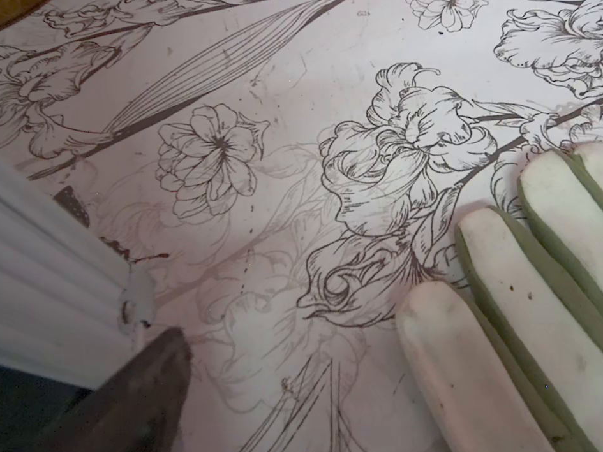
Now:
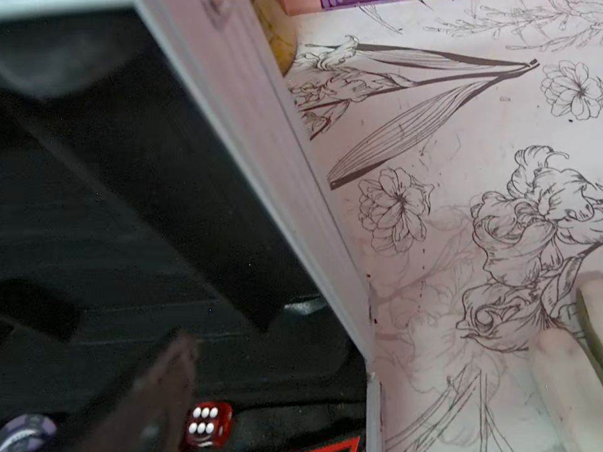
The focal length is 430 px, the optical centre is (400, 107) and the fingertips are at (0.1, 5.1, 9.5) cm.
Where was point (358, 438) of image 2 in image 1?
out of view
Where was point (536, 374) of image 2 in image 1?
[407, 348]
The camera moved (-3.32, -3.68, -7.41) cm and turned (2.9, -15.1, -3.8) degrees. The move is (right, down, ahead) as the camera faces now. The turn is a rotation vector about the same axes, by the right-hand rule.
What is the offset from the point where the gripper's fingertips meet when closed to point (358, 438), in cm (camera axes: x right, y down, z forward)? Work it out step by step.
Same point in image 1: out of view, so can't triangulate
Depth: about 20.4 cm
Right of the camera: about -2.0 cm
Down from the camera: about 14.7 cm
From the fingertips = (right, down, depth) - fingertips = (-2.0, 14.7, 20.4) - (0.1, 5.1, 9.5) = (-2.1, 9.6, 10.9) cm
Would the fingertips close on that exact spot? no
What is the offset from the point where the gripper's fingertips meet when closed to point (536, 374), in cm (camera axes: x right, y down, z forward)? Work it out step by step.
Same point in image 1: (407, 348)
Lens distortion: small
Corrected for the turn = (407, 348) rotated by (-2.9, 15.1, 3.8) degrees = (507, 391)
Parallax in x = 507 - 536 = -29 px
Pixels from centre = 507 - 400 = 107 px
Depth = (focal length * move right - pixels from centre * move ahead) / parallax = (430 * (-3.32) - 107 * (-7.41)) / (-29) = (-1427.6 - (-792.87)) / (-29) = -634.73 / (-29) = 21.9 cm
Right of the camera: about 7.0 cm
Down from the camera: about 12.7 cm
From the fingertips = (right, down, depth) - fingertips = (7.0, 12.7, 21.9) - (0.1, 5.1, 9.5) = (6.9, 7.6, 12.4) cm
Would the fingertips close on that exact spot? no
